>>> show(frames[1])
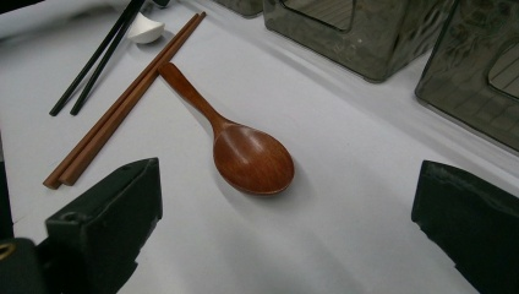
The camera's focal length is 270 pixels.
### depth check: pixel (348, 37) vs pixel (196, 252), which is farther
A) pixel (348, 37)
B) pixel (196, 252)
A

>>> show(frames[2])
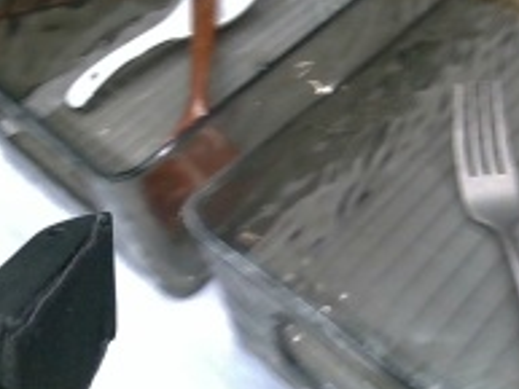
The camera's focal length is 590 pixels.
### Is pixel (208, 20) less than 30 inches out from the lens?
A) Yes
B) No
A

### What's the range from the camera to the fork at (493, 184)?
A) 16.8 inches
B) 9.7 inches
B

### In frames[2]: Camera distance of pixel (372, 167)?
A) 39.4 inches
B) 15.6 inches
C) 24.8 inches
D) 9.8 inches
D

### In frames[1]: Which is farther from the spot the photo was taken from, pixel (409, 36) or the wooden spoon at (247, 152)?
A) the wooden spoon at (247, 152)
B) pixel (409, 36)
B

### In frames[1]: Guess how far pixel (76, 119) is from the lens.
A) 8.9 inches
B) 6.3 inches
A

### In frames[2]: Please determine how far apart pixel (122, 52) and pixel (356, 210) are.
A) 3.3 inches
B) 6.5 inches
B

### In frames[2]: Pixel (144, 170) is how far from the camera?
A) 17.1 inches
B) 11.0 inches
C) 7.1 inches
C

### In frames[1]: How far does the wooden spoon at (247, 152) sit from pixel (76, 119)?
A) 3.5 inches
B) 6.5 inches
B

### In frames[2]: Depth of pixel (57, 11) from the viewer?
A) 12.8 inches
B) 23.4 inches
A

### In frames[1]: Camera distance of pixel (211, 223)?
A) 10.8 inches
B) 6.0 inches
B

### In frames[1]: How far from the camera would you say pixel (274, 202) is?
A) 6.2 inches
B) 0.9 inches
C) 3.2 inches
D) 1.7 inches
A

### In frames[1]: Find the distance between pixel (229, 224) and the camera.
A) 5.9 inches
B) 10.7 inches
A

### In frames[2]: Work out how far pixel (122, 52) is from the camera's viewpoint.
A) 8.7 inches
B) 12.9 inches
B

